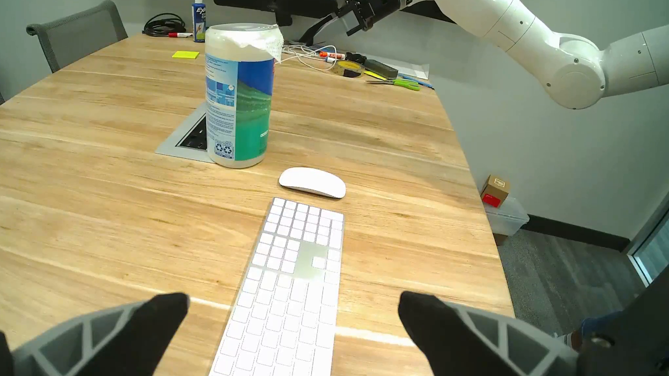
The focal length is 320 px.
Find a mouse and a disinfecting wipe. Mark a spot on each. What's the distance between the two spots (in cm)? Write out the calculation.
Mouse: pixel (308, 180), depth ≈ 53.0 cm
Disinfecting wipe: pixel (241, 51), depth ≈ 42.2 cm
Difference in the image plane ≈ 19.2 cm
Depth difference = 53.0 − 42.2 = 10.8 cm
Straight-line distance = √(difference in the image plane² + depth difference²) = √(19.2² + 10.8²) = 22.0 cm
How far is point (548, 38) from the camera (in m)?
0.43
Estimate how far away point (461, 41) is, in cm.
121.2
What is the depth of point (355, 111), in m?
0.81
